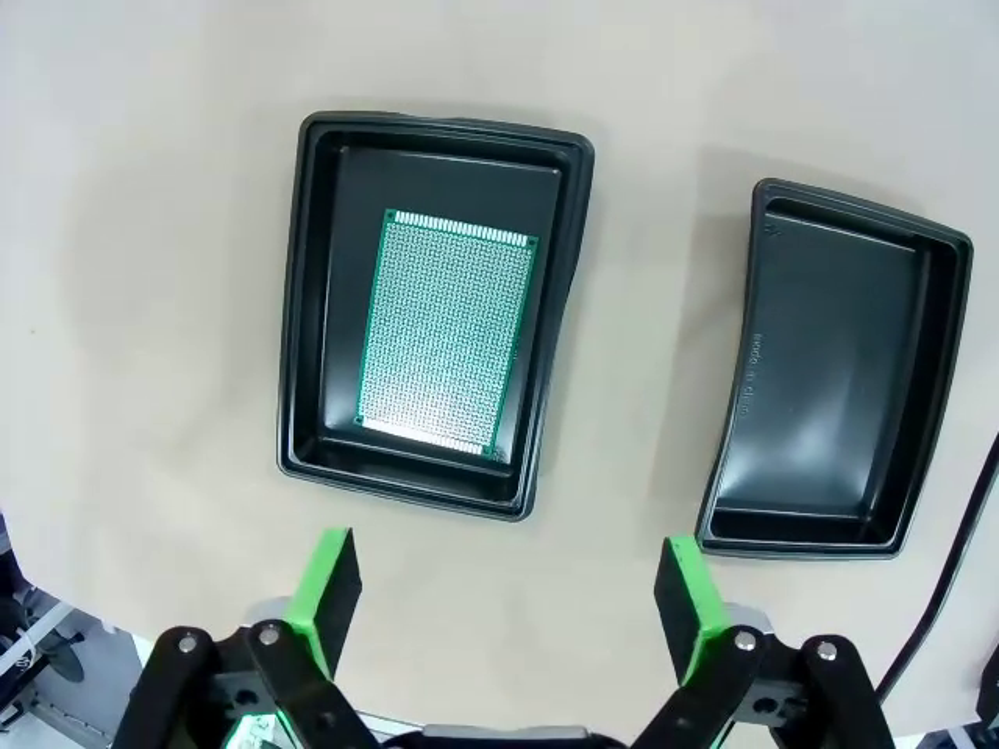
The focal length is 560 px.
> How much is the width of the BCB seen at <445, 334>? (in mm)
79
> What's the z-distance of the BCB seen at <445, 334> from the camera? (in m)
0.288
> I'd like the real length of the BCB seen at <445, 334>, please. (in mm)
120
